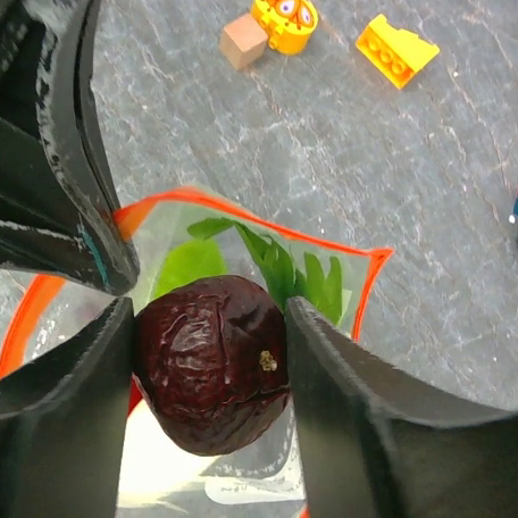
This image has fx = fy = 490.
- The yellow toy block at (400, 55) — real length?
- 2.5 inches.
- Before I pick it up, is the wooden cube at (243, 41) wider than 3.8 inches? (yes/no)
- No.
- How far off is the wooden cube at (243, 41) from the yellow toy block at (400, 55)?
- 5.9 inches.
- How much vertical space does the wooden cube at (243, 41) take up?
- 1.2 inches.
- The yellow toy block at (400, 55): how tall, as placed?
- 1.3 inches.
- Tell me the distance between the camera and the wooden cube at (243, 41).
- 17.1 inches.
